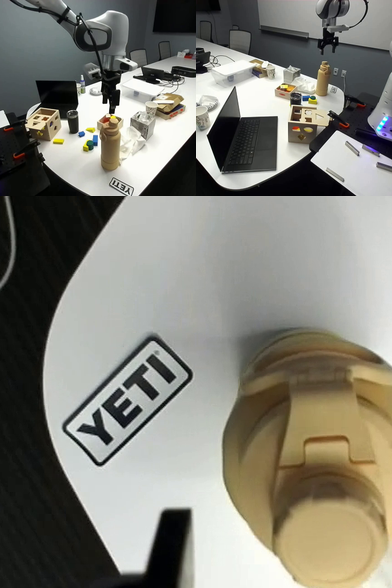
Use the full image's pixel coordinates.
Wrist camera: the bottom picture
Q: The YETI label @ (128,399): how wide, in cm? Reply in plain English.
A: Measured across, the YETI label @ (128,399) comes to 4.4 centimetres.
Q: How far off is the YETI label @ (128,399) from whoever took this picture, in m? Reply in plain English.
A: Along the camera's viewing axis, the YETI label @ (128,399) is 0.487 metres out.
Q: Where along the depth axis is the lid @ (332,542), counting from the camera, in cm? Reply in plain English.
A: The lid @ (332,542) lies at roughly 22.0 centimetres from the camera.
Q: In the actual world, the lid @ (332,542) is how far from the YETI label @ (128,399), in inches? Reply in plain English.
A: A straight line from the lid @ (332,542) to the YETI label @ (128,399) would be 11.8 inches long.
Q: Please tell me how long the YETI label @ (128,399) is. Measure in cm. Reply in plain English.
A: Along its longest axis, the YETI label @ (128,399) measures 10.2 centimetres.
